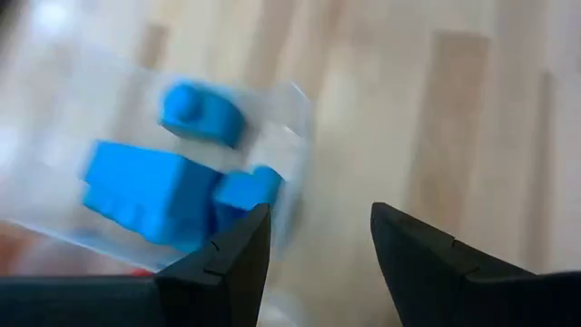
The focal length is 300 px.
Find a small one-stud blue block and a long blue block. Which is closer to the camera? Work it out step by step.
Small one-stud blue block: pixel (201, 116), depth ≈ 23.5 cm
Long blue block: pixel (150, 187), depth ≈ 19.4 cm
Comparison: 19.4 < 23.5
Answer: long blue block
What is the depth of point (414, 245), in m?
0.074
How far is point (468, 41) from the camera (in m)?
0.260
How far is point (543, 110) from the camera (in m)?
0.238
